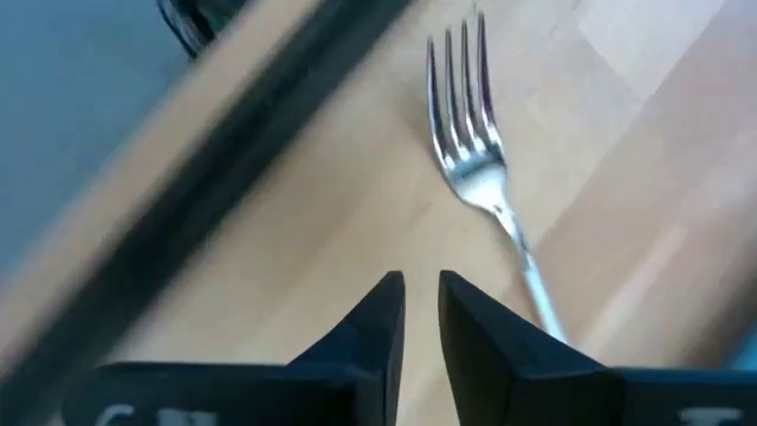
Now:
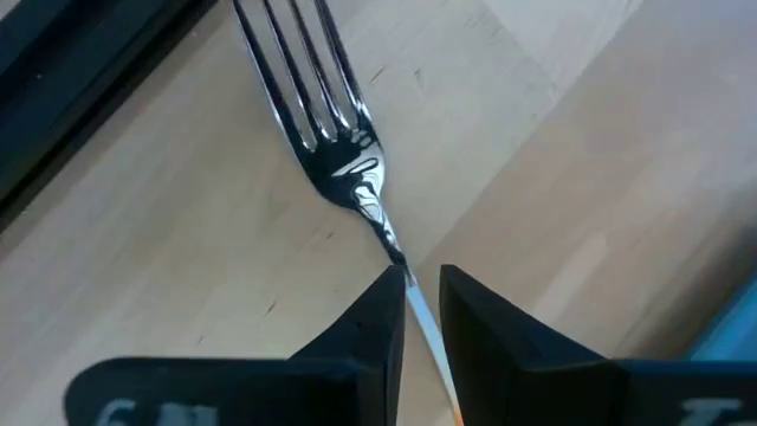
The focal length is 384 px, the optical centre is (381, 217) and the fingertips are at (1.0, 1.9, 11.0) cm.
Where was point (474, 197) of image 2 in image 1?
[575, 194]
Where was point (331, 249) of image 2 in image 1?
[463, 239]
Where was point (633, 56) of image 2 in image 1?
[702, 70]
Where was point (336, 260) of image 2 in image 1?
[467, 250]
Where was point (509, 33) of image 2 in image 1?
[601, 57]
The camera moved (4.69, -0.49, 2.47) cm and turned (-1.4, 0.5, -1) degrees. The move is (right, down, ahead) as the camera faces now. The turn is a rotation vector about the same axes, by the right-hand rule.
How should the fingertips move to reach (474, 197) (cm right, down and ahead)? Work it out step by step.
Match in image 1: (575, 194)
Lens distortion: small
Corrected for the turn = (575, 194) rotated by (1.4, -0.5, 1) degrees = (572, 188)
Disparity in x = 572 - 474 = 98 px
Pixels from centre = 572 - 381 = 191 px
Depth = (focal length * move right - pixels from centre * move ahead) / disparity = (384 * 4.69 - 191 * 2.47) / 98 = (1800.96 - 471.77) / 98 = 1329.19 / 98 = 13.6 cm
Right of the camera = (x - centre x) * depth / focal length = (474 - 381) * 13.6 / 384 = 3.3 cm
Down from the camera = (y - centre y) * depth / focal length = (197 - 217) * 13.6 / 384 = -0.7 cm
Offset = (right, down, depth) - fingertips = (3.3, -0.7, 13.6) - (1.0, 1.9, 11.0) = (2.3, -2.6, 2.6) cm
Between the fingers? no
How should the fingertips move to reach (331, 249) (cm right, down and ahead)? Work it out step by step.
Match in image 1: (463, 239)
Lens distortion: small
Corrected for the turn = (463, 239) rotated by (1.4, -0.5, 1) degrees = (459, 231)
Disparity in x = 459 - 331 = 128 px
Pixels from centre = 459 - 381 = 78 px
Depth = (focal length * move right - pixels from centre * move ahead) / disparity = (384 * 4.69 - 78 * 2.47) / 128 = (1800.96 - 192.66) / 128 = 1608.3 / 128 = 12.6 cm
Right of the camera = (x - centre x) * depth / focal length = (331 - 381) * 12.6 / 384 = -1.6 cm
Down from the camera = (y - centre y) * depth / focal length = (249 - 217) * 12.6 / 384 = 1.1 cm
Offset = (right, down, depth) - fingertips = (-1.6, 1.1, 12.6) - (1.0, 1.9, 11.0) = (-2.6, -0.8, 1.6) cm
Between the fingers? no
